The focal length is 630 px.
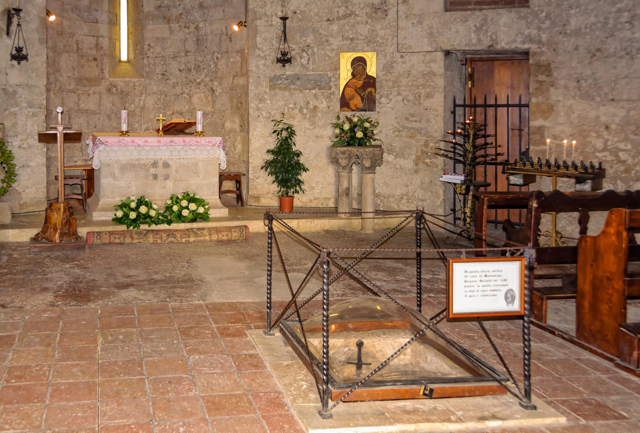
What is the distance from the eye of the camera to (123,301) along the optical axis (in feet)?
17.4

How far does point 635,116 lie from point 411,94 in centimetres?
328

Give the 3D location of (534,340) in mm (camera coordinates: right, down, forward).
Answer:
(1571, 906, 4590)

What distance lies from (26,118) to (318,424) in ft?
27.3

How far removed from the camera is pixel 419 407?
3371mm

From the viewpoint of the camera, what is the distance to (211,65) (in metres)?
11.7

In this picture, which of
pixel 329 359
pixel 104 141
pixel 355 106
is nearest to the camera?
pixel 329 359

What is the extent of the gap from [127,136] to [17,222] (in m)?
1.90

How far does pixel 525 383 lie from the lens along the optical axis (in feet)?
11.1

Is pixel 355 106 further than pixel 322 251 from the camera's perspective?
Yes

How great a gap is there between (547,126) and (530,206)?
15.5 feet

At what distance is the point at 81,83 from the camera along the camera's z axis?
37.5 feet

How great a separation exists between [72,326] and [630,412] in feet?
12.2

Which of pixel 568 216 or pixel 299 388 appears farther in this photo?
pixel 568 216

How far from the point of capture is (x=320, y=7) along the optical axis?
10.2 m

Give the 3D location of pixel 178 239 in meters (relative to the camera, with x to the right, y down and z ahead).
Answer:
(-1.82, 0.29, 8.06)

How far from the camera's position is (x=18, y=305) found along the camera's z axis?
5.11 metres

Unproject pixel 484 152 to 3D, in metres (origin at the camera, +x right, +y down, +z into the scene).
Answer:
(2.74, -1.07, 10.48)

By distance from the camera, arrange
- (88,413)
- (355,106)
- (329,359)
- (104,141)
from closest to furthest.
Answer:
(88,413) < (329,359) < (104,141) < (355,106)

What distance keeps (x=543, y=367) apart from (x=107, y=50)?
33.7 ft

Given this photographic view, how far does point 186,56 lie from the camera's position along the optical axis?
38.8 ft

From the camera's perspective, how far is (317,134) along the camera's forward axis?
10.5m
